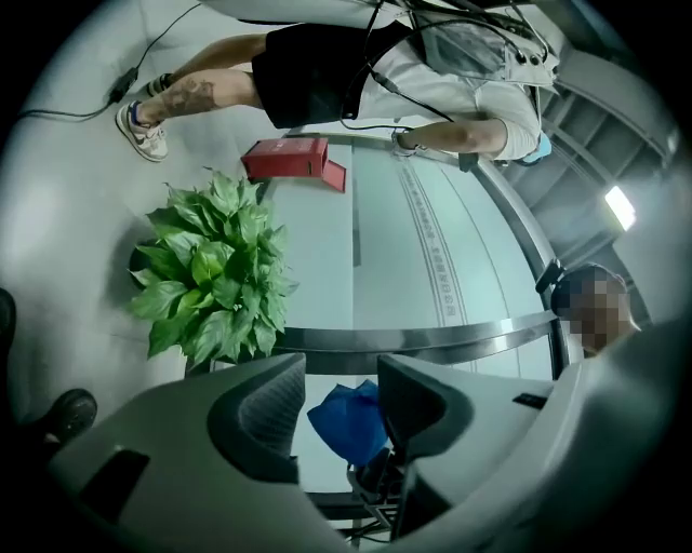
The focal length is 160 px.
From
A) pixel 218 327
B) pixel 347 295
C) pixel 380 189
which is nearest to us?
pixel 218 327

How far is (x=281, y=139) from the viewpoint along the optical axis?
1024mm

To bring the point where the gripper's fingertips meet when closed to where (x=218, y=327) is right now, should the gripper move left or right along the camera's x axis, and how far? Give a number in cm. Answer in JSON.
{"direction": "left", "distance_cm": 29.1}

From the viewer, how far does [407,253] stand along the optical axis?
3.290ft

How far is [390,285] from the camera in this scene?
0.894 m

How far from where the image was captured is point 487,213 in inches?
53.32

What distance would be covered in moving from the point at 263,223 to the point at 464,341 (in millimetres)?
965

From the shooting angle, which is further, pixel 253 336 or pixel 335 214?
pixel 335 214

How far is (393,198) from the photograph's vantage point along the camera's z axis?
1238 mm

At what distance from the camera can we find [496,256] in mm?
1096

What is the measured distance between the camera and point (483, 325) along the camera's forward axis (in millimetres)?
694

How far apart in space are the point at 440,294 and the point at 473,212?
1095 mm

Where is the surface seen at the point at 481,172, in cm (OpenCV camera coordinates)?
(190.3, -145.6, 165.5)

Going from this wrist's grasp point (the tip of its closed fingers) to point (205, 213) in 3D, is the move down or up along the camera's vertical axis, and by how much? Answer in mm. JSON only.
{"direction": "up", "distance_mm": 184}

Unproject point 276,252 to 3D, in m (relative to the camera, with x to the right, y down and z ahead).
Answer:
(-0.191, -0.068, 0.433)

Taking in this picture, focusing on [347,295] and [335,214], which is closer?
[347,295]

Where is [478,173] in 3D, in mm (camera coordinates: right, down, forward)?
(1877, -1456, 1698)

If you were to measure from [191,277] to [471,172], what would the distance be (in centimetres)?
302.9

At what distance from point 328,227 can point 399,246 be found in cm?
47.8

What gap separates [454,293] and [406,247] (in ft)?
1.390

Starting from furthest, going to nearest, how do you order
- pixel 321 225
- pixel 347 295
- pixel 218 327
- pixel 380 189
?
pixel 380 189
pixel 321 225
pixel 347 295
pixel 218 327

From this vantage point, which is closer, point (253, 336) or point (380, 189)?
point (253, 336)

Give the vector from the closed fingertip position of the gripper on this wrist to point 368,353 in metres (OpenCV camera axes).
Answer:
(0.092, 0.282, 0.557)

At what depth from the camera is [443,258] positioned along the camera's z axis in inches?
40.00

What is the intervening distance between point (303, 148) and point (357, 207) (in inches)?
22.91

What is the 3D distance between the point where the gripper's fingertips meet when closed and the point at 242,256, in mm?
352

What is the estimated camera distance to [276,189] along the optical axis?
116.7cm
